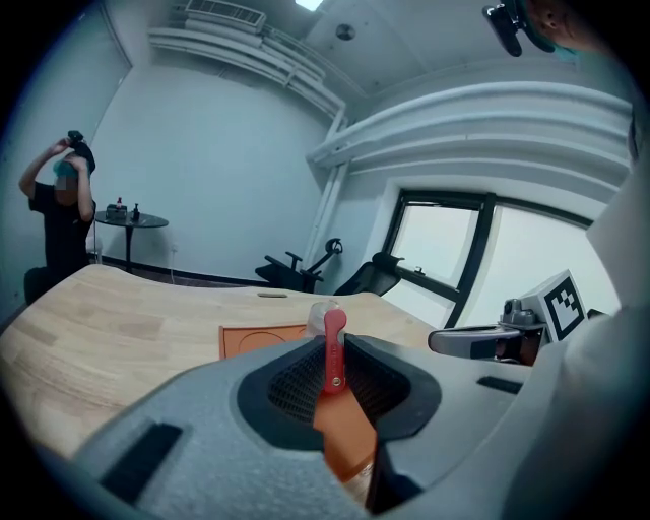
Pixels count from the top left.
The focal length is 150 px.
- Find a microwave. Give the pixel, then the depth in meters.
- No microwave in this image
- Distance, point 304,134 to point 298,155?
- ~0.34 m
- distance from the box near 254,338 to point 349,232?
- ~1.62 m
